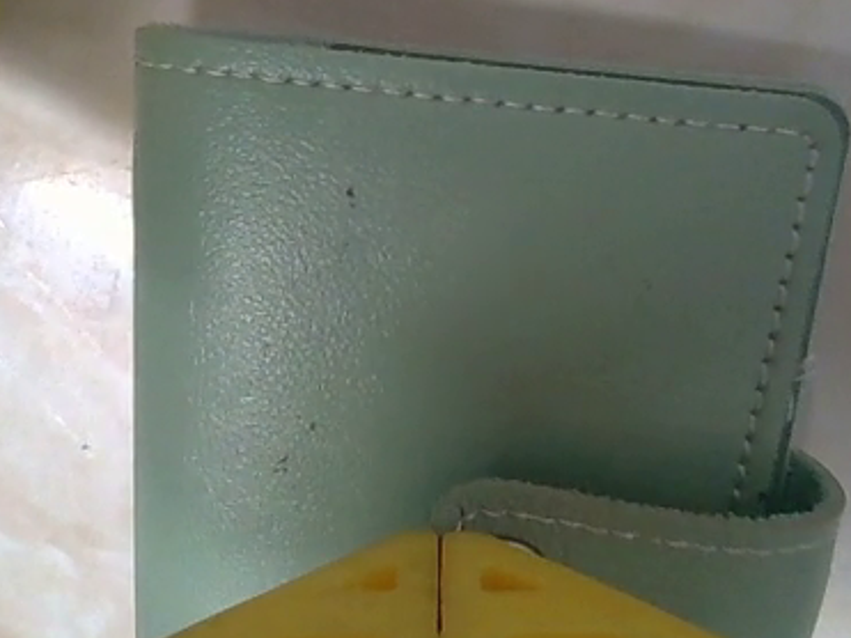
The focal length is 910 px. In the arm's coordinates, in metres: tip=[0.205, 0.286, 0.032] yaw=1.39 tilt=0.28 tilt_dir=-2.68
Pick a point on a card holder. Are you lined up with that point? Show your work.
Card holder: at (459, 299)
Where the gripper would land: (455, 527)
Gap right in the image ≈ 0.000 m
Gap up in the image ≈ 0.027 m
Image right, in the arm's axes = (cos(yaw), sin(yaw)) = (cos(1.39), sin(1.39)) = (0.180, 0.984)
Image up, in the arm's axes = (-sin(yaw), cos(yaw)) = (-0.984, 0.180)
Move = gap right × image right + gap up × image up = 0.000 × (0.180, 0.984) + 0.027 × (-0.984, 0.180) = (-0.027, 0.005) m
Target = tip + move = (0.205, 0.286) + (-0.027, 0.005) = (0.178, 0.291) m
Length of the move = √((-0.027)² + 0.005²) = 0.027 m
Lined up (within 0.02 m)? 0.027 ≥ 0.02, so no
